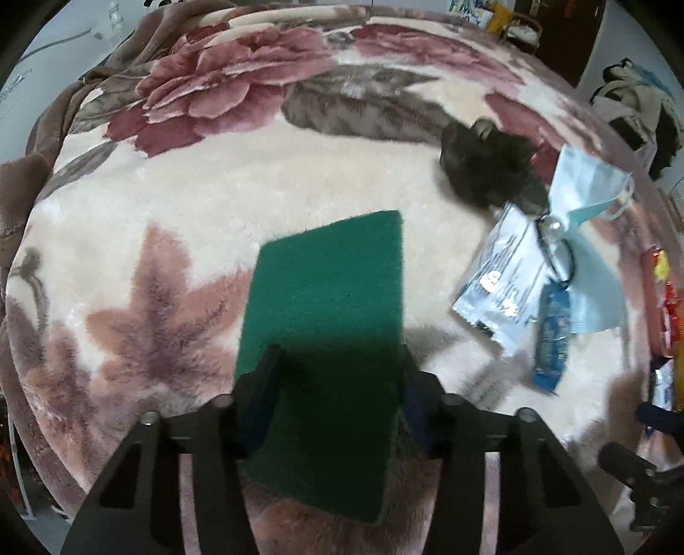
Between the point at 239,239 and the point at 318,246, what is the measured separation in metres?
0.069

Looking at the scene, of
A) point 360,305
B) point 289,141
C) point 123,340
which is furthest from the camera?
point 289,141

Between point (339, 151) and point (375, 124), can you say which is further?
point (375, 124)

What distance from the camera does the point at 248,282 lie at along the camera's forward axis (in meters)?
0.168

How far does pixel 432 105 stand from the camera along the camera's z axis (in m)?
0.258

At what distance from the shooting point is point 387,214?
0.436ft

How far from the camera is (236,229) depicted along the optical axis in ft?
0.587

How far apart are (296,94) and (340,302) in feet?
1.078

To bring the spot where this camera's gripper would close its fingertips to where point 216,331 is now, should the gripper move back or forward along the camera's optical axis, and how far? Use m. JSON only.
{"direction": "forward", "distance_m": 0.027}

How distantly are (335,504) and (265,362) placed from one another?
72 mm

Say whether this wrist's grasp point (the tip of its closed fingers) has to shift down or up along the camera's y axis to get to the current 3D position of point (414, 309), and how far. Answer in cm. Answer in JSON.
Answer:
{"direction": "up", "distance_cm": 2.0}

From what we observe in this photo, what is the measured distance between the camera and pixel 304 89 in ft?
0.968

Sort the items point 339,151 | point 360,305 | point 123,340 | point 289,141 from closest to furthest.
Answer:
point 360,305 < point 123,340 < point 339,151 < point 289,141

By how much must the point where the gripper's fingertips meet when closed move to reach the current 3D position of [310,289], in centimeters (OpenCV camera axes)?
(-1.6, -3.3, 0.4)

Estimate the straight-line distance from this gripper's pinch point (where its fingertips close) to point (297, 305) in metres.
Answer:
0.034

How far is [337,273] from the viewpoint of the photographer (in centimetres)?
13.2

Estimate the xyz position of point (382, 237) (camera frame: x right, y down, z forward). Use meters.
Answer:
(0.020, -0.024, 0.129)

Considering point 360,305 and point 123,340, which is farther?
point 123,340

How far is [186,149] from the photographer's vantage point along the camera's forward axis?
0.790ft

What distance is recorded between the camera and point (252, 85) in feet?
1.062

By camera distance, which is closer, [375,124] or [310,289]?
[310,289]

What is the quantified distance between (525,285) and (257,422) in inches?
6.10

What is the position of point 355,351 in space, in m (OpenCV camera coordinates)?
(0.006, 0.028, 0.111)

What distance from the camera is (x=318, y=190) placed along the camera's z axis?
7.24 inches

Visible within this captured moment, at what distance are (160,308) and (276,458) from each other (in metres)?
0.132

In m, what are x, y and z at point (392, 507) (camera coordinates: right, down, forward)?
(0.030, 0.128, 0.110)

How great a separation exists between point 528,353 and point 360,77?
1.264 ft
